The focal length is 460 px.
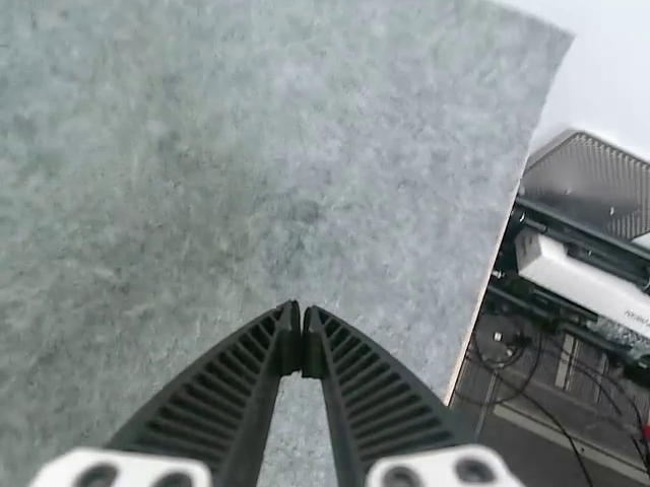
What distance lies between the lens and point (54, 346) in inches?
7.70

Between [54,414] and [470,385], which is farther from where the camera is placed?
[470,385]

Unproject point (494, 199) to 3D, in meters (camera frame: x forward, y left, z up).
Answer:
(0.260, -0.097, 0.022)

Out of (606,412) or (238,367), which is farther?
(606,412)

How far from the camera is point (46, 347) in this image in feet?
0.639

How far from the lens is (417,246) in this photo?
24.3 centimetres

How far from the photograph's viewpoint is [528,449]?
102.2 cm

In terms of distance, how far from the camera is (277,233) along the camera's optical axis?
228mm

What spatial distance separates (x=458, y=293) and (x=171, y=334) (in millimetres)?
143

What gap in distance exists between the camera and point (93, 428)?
0.625 ft

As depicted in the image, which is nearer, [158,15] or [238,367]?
[238,367]

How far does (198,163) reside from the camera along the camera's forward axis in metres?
0.228

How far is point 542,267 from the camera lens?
2.985ft

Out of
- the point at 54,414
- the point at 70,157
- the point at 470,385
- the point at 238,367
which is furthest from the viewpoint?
the point at 470,385

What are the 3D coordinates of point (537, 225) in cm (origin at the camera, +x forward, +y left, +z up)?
(90.2, -42.2, 2.4)

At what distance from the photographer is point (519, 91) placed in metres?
0.281

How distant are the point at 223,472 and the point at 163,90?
0.203 m

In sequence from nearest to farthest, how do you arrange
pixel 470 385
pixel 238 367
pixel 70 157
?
pixel 238 367, pixel 70 157, pixel 470 385

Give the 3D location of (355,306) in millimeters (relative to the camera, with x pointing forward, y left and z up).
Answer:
(227, -17, -34)

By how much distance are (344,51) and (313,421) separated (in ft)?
0.647

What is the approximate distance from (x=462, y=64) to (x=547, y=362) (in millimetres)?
999

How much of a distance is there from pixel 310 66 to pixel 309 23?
2.7 cm

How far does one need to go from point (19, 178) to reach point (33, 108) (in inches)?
1.39
